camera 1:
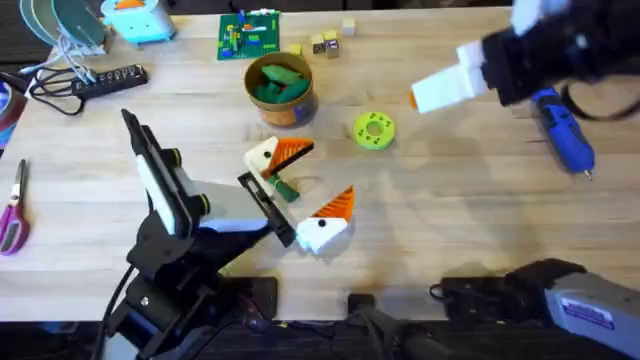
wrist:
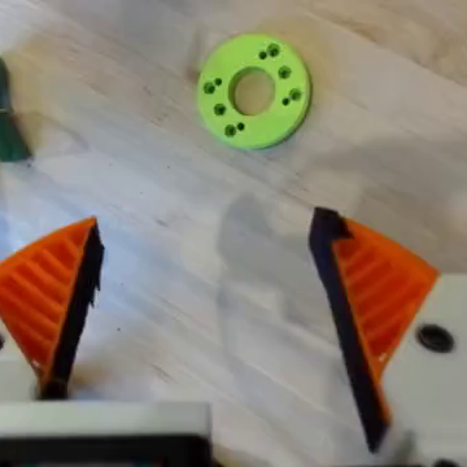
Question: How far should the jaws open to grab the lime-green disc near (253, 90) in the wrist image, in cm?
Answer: 9.2 cm.

